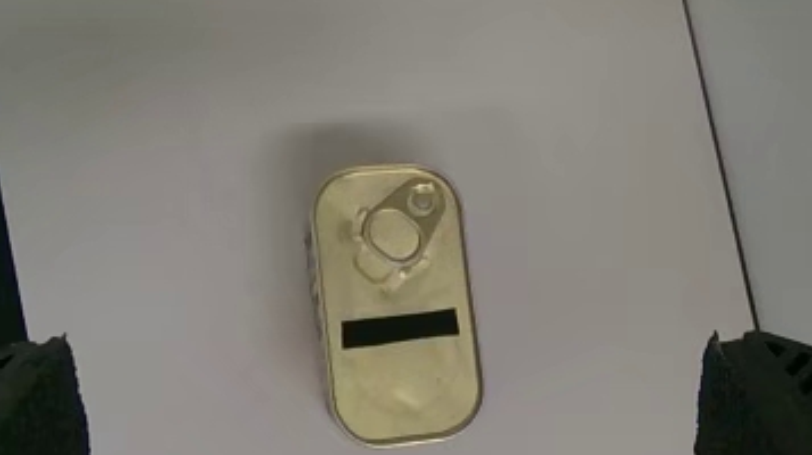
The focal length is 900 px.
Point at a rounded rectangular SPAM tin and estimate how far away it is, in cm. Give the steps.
Location: (399, 374)
Endpoints: (376, 164), (410, 444)
Size in pixels = √((410 − 376)² + (444 − 164)²) = 282 px
True size ≈ 10.2 cm
Depth = focal length × true size / size in pixels = 900 × 10.2 / 282 = 32.6 cm
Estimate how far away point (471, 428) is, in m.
0.373
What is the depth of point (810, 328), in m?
0.380
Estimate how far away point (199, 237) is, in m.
0.356
